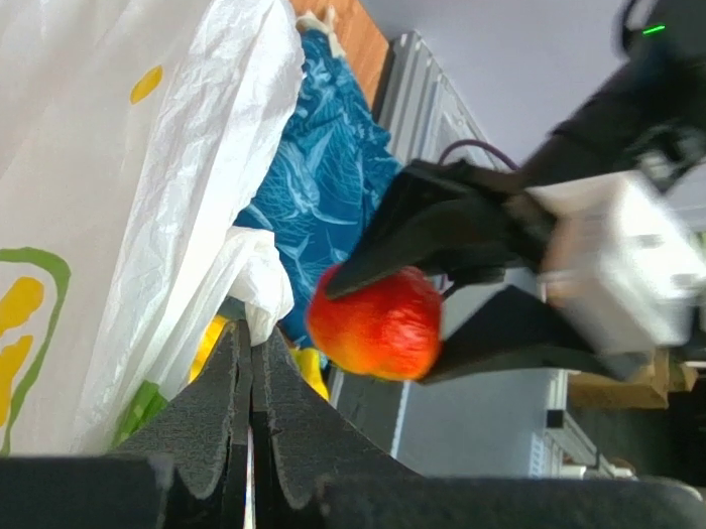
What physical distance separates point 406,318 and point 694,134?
0.503 ft

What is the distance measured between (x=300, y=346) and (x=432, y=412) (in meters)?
0.257

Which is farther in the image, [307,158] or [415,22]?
[415,22]

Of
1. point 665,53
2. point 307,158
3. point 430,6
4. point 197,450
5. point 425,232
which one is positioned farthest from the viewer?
point 430,6

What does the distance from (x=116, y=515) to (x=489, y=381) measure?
2.847 ft

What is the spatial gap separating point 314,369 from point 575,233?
0.280 metres

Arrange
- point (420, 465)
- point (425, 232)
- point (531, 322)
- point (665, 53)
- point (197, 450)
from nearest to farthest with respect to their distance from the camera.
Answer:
point (197, 450) < point (665, 53) < point (425, 232) < point (531, 322) < point (420, 465)

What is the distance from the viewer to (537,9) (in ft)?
2.625

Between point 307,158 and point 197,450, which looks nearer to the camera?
point 197,450

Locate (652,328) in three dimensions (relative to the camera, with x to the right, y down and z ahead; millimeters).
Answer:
(100, 22, 238)

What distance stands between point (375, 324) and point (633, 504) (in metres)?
0.317

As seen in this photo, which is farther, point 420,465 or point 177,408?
point 420,465

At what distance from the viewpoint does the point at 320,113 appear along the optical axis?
1.890ft

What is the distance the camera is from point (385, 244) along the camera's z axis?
0.331 m

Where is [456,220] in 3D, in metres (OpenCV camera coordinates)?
(0.045, -0.020, 0.302)

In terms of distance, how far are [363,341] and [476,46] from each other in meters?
0.614

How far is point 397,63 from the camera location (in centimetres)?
81.7

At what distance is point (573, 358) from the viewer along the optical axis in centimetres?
31.9

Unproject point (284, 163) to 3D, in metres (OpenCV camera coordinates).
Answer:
(-0.057, -0.083, 0.533)

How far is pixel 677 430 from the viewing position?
462.8 cm

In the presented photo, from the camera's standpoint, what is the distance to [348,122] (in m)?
0.608

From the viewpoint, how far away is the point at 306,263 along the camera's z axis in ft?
1.831

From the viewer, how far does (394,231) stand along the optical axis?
33.0cm
